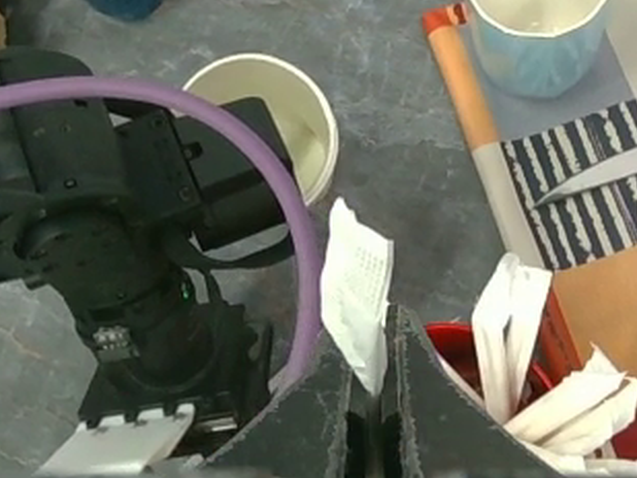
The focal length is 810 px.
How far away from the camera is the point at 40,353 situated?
57.1 cm

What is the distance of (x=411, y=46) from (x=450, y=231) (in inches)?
5.47

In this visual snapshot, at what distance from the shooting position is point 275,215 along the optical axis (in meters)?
0.372

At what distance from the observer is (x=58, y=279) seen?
328 mm

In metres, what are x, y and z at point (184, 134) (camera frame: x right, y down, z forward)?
(-0.057, -0.045, 0.349)

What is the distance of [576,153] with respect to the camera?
0.510m

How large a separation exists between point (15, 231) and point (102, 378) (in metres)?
0.145

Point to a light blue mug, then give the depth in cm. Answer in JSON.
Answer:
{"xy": [539, 5], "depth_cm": 50.3}

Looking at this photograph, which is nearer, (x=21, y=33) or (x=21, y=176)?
(x=21, y=176)

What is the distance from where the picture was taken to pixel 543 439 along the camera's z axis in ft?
0.978

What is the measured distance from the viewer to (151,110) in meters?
0.356

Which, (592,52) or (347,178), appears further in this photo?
(347,178)

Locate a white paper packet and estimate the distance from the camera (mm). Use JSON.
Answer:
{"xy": [359, 295], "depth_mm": 108}

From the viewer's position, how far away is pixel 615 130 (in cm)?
50.6

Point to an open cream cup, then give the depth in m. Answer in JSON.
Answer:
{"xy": [304, 116], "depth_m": 0.476}

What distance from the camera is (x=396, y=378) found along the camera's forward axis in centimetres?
10.8

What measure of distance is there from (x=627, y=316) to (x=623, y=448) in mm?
78

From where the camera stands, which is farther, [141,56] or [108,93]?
[141,56]

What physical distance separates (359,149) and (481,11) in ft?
0.491

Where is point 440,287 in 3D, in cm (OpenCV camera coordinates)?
(7.8, 3.1, 51.4)
